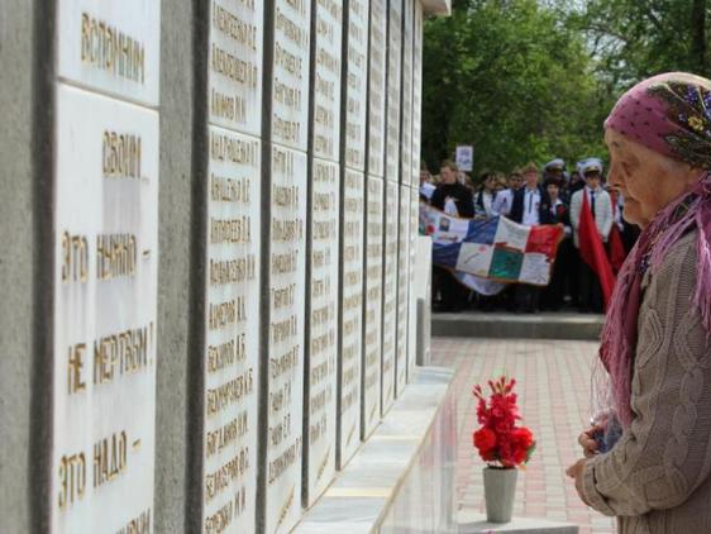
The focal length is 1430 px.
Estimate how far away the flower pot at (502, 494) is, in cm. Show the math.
Opposite edges: (500, 466), (500, 523)
Physical size ≈ 27.7 cm
Size in the image = 523 - 466 = 57 px
Depth = focal length * physical size / size in the image = 1430 * 27.7 / 57 = 694.9 cm
